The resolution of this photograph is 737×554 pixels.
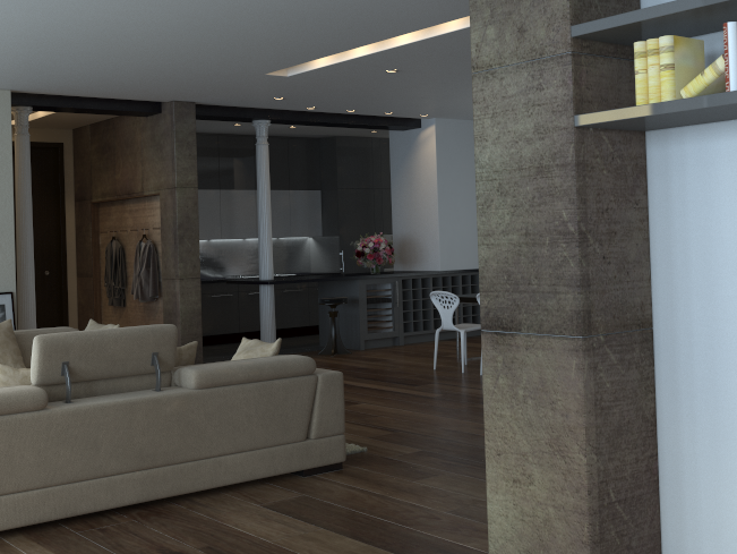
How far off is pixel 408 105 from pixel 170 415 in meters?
7.46

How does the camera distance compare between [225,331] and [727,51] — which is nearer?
[727,51]

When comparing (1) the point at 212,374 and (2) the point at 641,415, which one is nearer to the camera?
(2) the point at 641,415

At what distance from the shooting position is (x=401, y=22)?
7.42 metres

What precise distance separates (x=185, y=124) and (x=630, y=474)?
8.37 metres

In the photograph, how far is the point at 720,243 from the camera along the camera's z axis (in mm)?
3526

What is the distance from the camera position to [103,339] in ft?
17.5

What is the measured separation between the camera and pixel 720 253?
3527 millimetres

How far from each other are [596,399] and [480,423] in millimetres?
3940

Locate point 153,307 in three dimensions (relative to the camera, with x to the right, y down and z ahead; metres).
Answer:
(-2.53, 0.36, 11.87)

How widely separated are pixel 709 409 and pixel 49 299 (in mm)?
11097

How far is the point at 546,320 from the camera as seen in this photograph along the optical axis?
3.65 meters

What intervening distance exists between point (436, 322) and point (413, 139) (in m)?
2.52

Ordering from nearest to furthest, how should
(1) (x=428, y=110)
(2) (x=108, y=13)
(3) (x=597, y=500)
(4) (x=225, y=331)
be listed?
(3) (x=597, y=500), (2) (x=108, y=13), (1) (x=428, y=110), (4) (x=225, y=331)

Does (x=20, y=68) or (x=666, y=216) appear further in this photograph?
(x=20, y=68)

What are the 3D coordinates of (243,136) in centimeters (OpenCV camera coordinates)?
(-183, -206, 1468)

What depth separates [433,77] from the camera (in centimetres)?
1005

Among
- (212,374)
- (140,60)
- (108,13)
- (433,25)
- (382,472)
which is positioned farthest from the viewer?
(140,60)

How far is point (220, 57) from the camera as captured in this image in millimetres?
8584

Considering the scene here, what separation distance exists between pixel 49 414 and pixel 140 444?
524 millimetres

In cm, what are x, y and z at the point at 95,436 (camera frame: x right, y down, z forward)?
(-138, 80, 513)

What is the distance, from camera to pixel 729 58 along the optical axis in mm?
3058

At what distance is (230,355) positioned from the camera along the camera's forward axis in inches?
499
